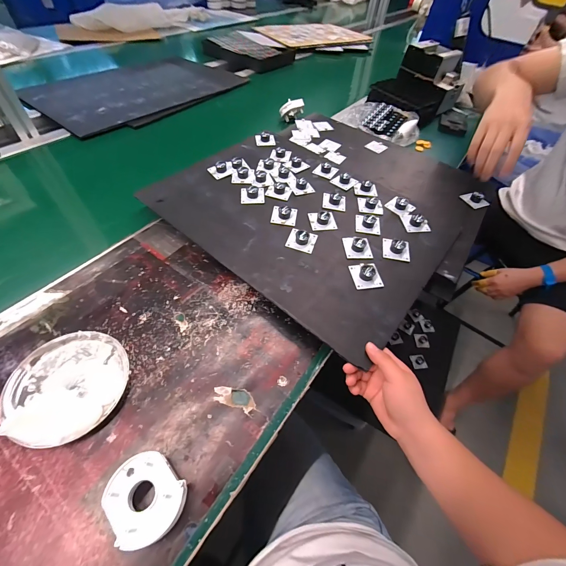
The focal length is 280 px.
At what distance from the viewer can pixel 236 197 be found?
0.514m

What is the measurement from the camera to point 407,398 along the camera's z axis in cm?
31.6

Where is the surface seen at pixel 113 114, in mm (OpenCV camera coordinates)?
(-442, -438, 732)

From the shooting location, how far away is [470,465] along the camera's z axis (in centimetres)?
29.8

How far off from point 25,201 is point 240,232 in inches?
25.54

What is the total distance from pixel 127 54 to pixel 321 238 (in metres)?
1.438

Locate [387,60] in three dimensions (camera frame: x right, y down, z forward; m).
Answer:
(0.673, -1.436, 1.815)

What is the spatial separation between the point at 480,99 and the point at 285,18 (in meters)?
2.085

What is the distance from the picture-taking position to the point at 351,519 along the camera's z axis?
1.391 feet

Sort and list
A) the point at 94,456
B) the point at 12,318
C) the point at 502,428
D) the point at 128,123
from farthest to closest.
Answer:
1. the point at 502,428
2. the point at 128,123
3. the point at 12,318
4. the point at 94,456

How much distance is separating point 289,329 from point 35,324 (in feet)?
1.126

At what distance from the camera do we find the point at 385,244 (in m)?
0.467

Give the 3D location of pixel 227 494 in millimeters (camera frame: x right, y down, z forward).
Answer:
(-57, 218, 289)

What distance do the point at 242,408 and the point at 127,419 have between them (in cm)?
12.9

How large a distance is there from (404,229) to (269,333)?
304mm

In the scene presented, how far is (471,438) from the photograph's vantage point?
3.563 feet

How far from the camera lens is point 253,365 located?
0.369 m

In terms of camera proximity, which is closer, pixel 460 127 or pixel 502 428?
pixel 460 127

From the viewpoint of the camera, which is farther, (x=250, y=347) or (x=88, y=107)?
(x=88, y=107)

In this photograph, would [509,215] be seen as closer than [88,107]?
No

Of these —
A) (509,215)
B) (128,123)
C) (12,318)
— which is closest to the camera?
(12,318)

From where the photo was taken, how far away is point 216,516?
278 millimetres

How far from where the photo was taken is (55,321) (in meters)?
0.385
